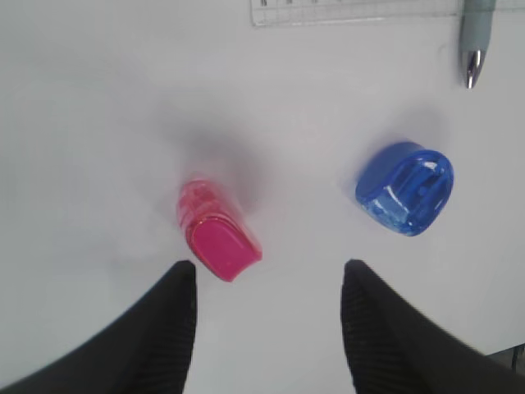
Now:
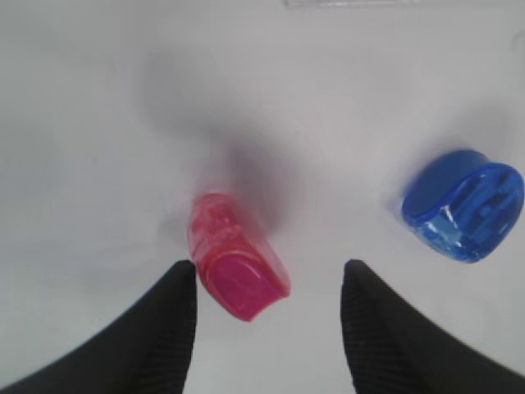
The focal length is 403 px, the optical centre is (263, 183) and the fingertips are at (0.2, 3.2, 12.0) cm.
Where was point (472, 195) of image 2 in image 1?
[409, 177]
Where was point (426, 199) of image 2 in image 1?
[373, 181]
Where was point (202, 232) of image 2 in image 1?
[187, 207]
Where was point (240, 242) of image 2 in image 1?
[219, 211]
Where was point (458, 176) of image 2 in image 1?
[397, 161]
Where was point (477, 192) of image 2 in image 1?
[413, 174]
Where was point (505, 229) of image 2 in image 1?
[440, 205]
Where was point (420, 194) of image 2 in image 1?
[369, 178]
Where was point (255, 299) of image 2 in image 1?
[234, 261]
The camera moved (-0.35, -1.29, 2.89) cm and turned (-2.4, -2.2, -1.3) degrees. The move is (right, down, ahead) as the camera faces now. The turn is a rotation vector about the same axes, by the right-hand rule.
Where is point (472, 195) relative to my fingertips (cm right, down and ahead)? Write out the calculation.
Match in image 1: (409, 177)
Lens distortion: small
Without the rotation = (409, 177) rotated by (2.4, 2.2, 1.3) degrees = (427, 163)
Parallax in x = 427 - 472 = -45 px
Pixels from centre = 427 - 263 = 164 px
Depth = (focal length × move right - pixels from centre × move ahead) / parallax = (403 × (-0.35) - 164 × 2.89) / (-45) = (-141.05 - 473.96) / (-45) = -615.01 / (-45) = 13.7 cm
Right of the camera = (x - centre x) × depth / focal length = (472 - 263) × 13.7 / 403 = 7.1 cm
Down from the camera = (y - centre y) × depth / focal length = (195 - 183) × 13.7 / 403 = 0.4 cm
Offset = (right, down, depth) - fingertips = (7.1, 0.4, 13.7) - (0.2, 3.2, 12.0) = (6.9, -2.8, 1.7) cm
If I closed now, would that point be between the fingertips? no
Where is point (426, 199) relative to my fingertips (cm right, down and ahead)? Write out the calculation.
Match in image 1: (373, 181)
Lens distortion: small
Without the rotation = (373, 181) rotated by (2.4, 2.2, 1.3) degrees = (390, 167)
Parallax in x = 390 - 426 = -36 px
Pixels from centre = 390 - 263 = 127 px
Depth = (focal length × move right - pixels from centre × move ahead) / parallax = (403 × (-0.35) - 127 × 2.89) / (-36) = (-141.05 - 367.03) / (-36) = -508.08 / (-36) = 14.1 cm
Right of the camera = (x - centre x) × depth / focal length = (426 - 263) × 14.1 / 403 = 5.7 cm
Down from the camera = (y - centre y) × depth / focal length = (199 - 183) × 14.1 / 403 = 0.6 cm
Offset = (right, down, depth) - fingertips = (5.7, 0.6, 14.1) - (0.2, 3.2, 12.0) = (5.5, -2.6, 2.1) cm
If I closed now, would that point be between the fingertips? no
